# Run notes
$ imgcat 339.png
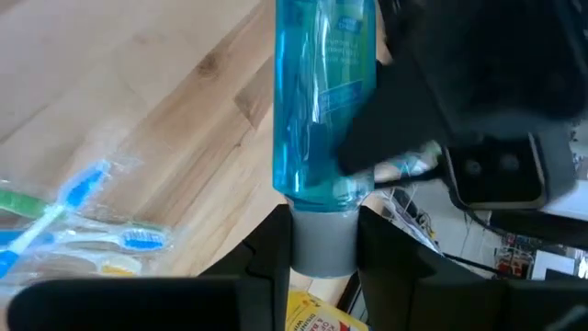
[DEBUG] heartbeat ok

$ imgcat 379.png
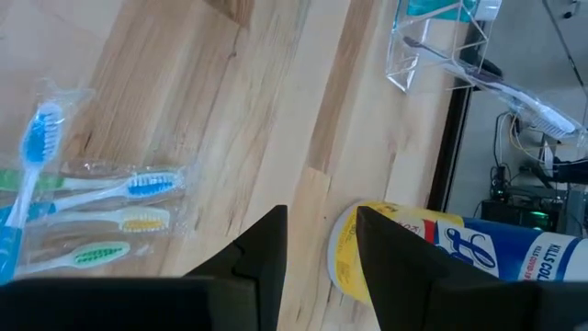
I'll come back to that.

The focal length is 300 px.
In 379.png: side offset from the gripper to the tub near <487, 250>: right: 0.12 metres
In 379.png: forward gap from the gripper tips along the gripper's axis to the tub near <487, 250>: 0.07 metres
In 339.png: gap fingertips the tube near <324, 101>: 0.04 metres
